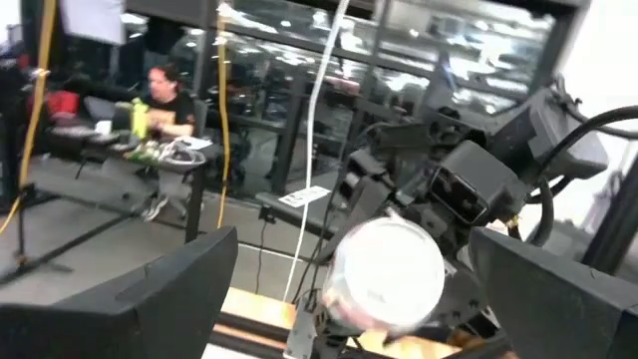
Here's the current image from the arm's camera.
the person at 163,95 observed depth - 242.1 cm
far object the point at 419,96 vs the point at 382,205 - the point at 419,96
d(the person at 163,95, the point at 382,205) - 257.8 cm
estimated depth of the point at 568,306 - 6.8 cm
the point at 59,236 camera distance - 210.8 cm
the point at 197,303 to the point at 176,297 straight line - 1.0 cm
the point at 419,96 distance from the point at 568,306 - 314.8 cm
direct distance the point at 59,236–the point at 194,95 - 157.1 cm
